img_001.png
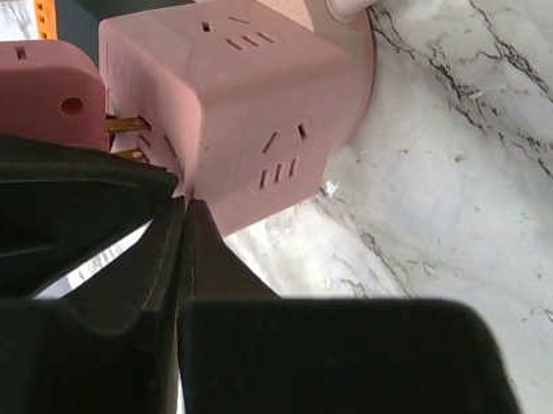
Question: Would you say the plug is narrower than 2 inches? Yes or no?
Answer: No

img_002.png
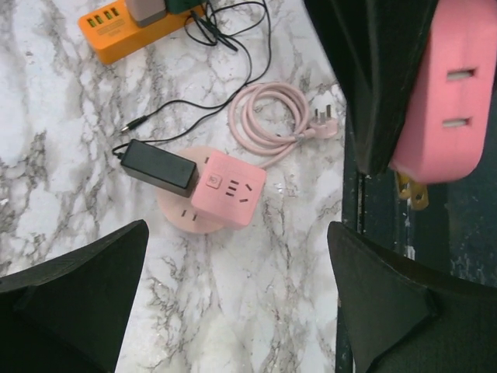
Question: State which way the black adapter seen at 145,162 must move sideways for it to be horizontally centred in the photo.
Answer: Right

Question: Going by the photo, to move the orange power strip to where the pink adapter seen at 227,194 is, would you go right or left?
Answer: Right

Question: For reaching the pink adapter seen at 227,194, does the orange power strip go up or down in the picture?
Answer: Down

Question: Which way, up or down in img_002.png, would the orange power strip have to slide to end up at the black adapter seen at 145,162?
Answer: Down

